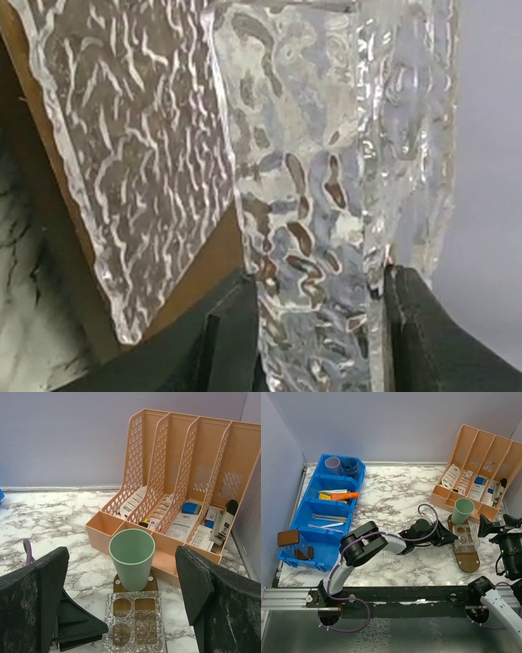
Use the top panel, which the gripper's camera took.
- What's the length of the vector from the holder @ (x=310, y=120) to pixel (x=211, y=332) (m)?
- 0.042m
- How far from the camera would you say the holder @ (x=310, y=120) is (m)?
- 0.123m
- what depth is pixel (x=105, y=382) at
Measure in m.
- 0.087m
- Distance of pixel (x=114, y=282) from the lens (m)?
- 0.186m
- Who's farther from the camera here, pixel (x=153, y=358) or pixel (x=365, y=323)?
- pixel (x=365, y=323)
- So how far away from us is pixel (x=446, y=341) in this picture (m)?
- 0.096m
- Say the depth of pixel (x=211, y=332). Measure in m.
- 0.105m
- Judging from the image, how far is pixel (x=105, y=382) from pixel (x=153, y=358) (m)?
- 0.010m
